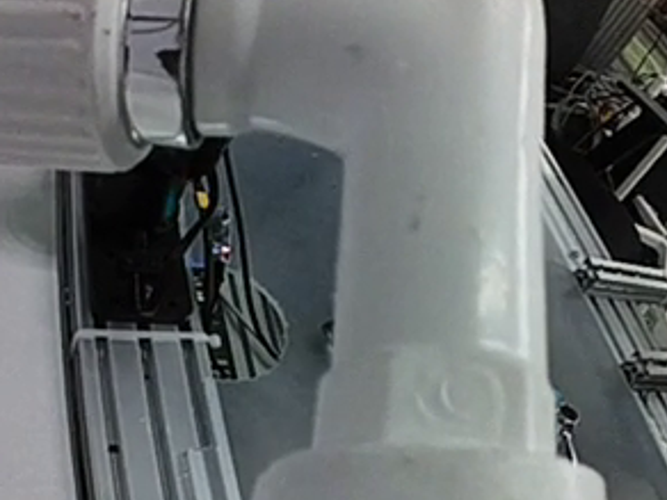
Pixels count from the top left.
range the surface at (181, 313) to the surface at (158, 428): 8.8 cm
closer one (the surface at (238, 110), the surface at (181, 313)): the surface at (238, 110)
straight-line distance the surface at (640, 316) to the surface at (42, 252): 60.4 cm
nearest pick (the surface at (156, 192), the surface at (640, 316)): the surface at (156, 192)
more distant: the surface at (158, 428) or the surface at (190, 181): the surface at (190, 181)
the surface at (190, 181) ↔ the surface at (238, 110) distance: 48.4 cm
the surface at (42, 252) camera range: 52.9 cm
